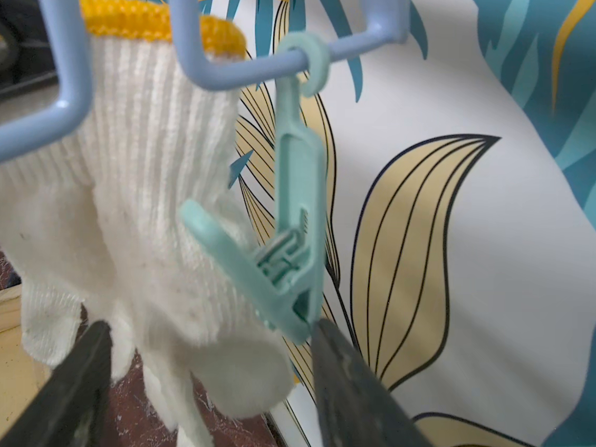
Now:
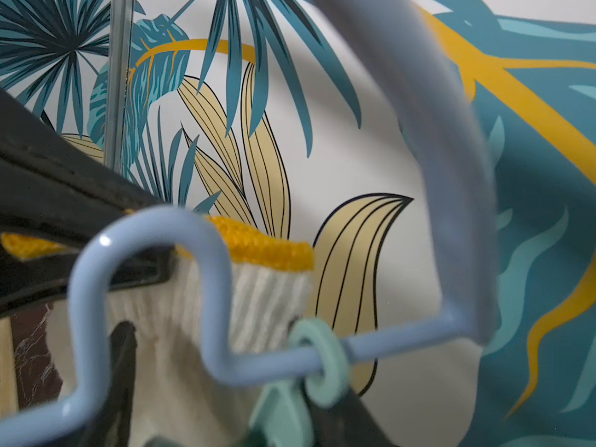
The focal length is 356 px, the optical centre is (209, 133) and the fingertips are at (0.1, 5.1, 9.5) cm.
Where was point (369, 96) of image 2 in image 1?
[438, 15]
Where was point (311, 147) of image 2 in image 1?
[362, 89]
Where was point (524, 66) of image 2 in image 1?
out of view
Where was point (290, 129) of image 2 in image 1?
[334, 71]
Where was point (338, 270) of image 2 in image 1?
[399, 223]
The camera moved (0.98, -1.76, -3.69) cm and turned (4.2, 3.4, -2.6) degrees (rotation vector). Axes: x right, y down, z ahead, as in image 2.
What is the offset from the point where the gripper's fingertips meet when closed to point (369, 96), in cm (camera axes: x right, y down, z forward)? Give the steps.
Same point in image 1: (438, 15)
Lens distortion: small
Corrected for the turn = (438, 15) rotated by (-4.2, -3.4, 2.6) degrees = (409, 56)
Shift in x = 409 − 369 = 40 px
Pixels from centre = 409 − 209 = 200 px
Depth = (focal length × move right − pixels from centre × move ahead) ÷ shift = (356 × 0.98 − 200 × (-3.69)) ÷ 40 = (348.88 − (-738)) ÷ 40 = 1086.88 ÷ 40 = 27.2 cm
Right of the camera = (x − centre x) × depth ÷ focal length = (369 − 209) × 27.2 ÷ 356 = 12.2 cm
Down from the camera = (y − centre y) × depth ÷ focal length = (96 − 133) × 27.2 ÷ 356 = -2.8 cm
Offset = (right, down, depth) − fingertips = (12.2, -2.8, 27.2) − (0.1, 5.1, 9.5) = (12.1, -7.9, 17.7) cm
Between the fingers? no
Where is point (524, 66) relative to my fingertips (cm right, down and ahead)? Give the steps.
Same point in image 1: out of view, so can't triangulate
Estimated depth ≈ 19.0 cm
Right of the camera ≈ 16.8 cm
Down from the camera ≈ -3.4 cm
Offset = (right, down, depth) − fingertips = (16.8, -3.4, 19.0) − (0.1, 5.1, 9.5) = (16.7, -8.5, 9.5) cm
Between the fingers? no
